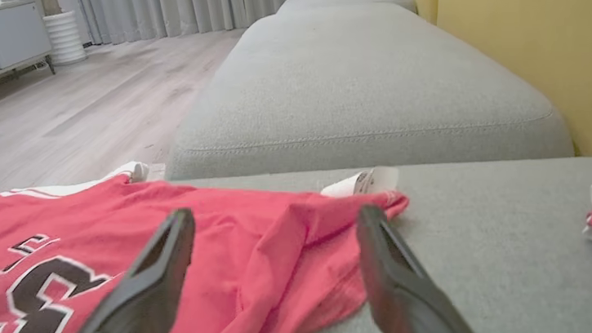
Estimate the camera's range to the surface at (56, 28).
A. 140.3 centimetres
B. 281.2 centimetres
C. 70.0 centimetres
B
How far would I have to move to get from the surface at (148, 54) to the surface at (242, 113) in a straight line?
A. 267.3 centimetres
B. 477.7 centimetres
A
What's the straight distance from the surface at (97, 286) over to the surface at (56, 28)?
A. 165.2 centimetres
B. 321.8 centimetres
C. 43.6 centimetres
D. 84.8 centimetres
B
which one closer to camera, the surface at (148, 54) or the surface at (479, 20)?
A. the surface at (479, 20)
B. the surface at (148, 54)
A
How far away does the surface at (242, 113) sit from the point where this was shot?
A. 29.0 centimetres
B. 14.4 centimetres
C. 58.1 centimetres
C
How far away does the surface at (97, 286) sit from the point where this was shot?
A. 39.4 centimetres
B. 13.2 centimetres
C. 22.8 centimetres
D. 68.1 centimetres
C
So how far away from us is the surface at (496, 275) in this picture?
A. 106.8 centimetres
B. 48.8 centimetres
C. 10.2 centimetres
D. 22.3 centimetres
D
